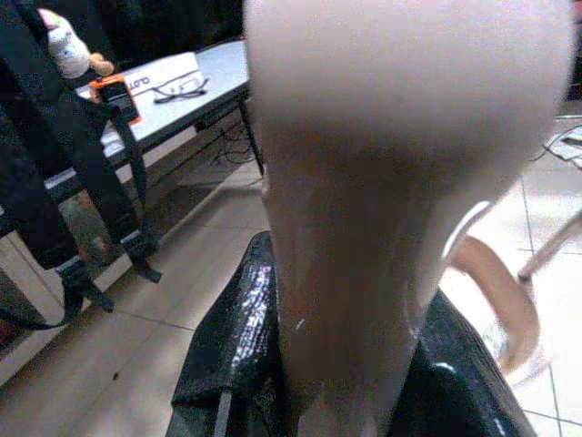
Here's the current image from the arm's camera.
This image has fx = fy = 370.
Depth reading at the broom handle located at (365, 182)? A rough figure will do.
48 millimetres
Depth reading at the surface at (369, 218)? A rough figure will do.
49 millimetres
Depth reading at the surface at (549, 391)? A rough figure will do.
758 millimetres
